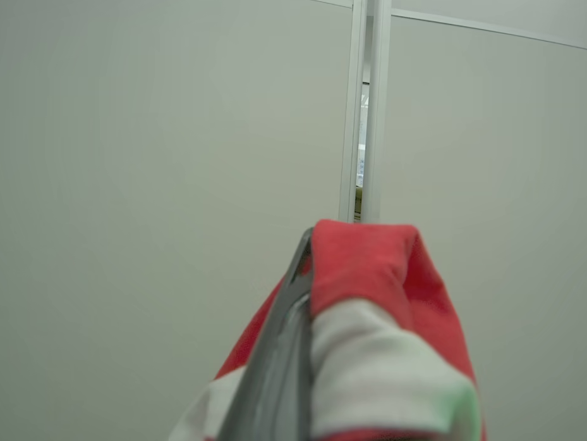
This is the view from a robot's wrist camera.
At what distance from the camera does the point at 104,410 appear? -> I'd estimate 535 millimeters.
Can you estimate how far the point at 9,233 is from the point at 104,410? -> Roughly 336 millimeters.
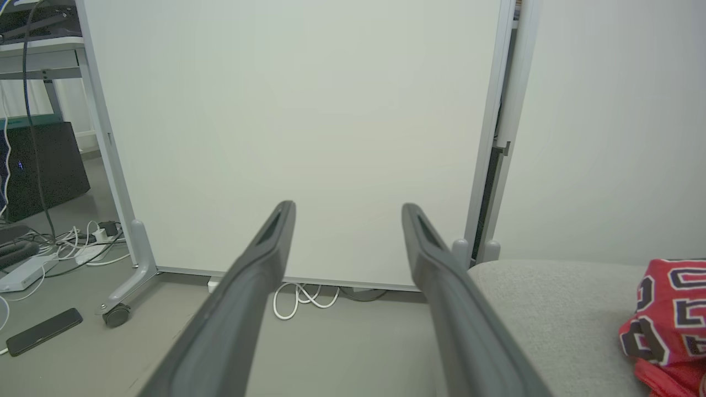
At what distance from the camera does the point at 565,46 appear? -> I'd estimate 532 millimeters.
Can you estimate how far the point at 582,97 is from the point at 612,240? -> Roughly 389 millimeters.
